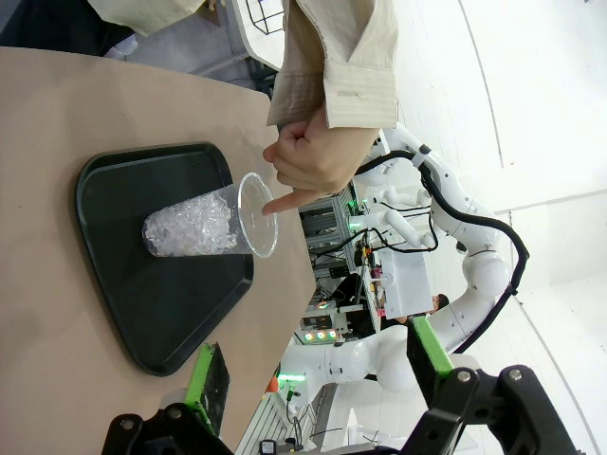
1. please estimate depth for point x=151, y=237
roughly 379 mm
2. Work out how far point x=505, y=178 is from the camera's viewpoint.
roughly 3657 mm
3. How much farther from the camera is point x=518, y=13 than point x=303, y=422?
roughly 1797 mm
